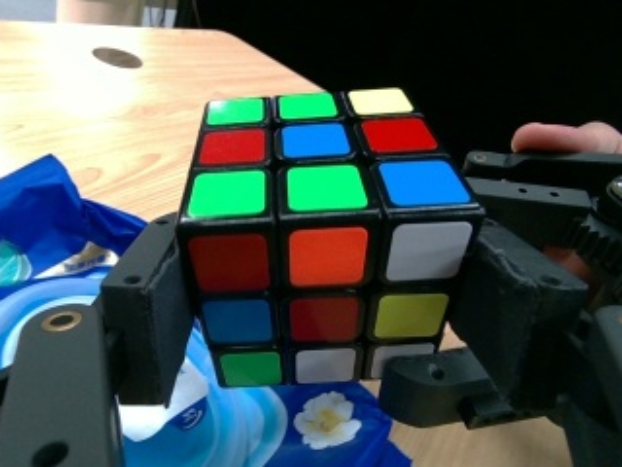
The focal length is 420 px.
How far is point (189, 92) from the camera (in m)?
0.412
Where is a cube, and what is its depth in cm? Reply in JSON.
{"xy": [321, 238], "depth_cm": 7.8}
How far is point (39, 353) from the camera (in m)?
0.061
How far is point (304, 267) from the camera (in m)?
0.082
